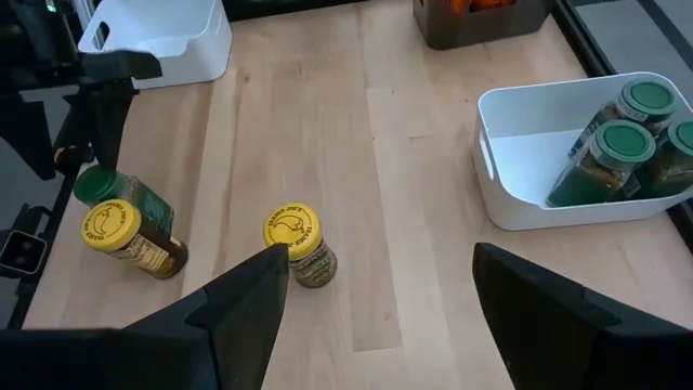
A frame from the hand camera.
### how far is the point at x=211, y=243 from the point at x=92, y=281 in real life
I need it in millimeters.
146

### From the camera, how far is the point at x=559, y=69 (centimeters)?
48.5

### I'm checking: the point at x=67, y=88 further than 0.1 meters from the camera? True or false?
True.

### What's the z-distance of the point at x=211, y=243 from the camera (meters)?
0.417

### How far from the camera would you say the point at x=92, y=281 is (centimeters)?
41.0

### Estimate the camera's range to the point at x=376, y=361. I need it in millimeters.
335

